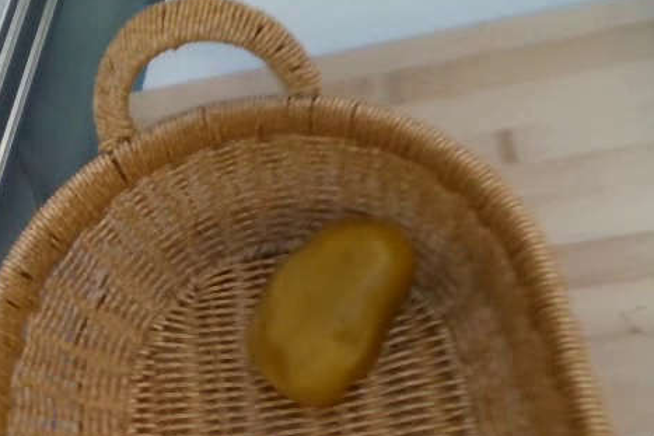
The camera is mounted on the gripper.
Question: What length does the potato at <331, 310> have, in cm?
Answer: 9.0 cm.

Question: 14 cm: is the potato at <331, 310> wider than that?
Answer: No.

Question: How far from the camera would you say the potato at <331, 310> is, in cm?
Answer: 37.0 cm.

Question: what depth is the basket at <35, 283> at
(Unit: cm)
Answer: 40.6 cm.

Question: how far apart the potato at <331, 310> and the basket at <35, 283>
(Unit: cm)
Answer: 14.5 cm.

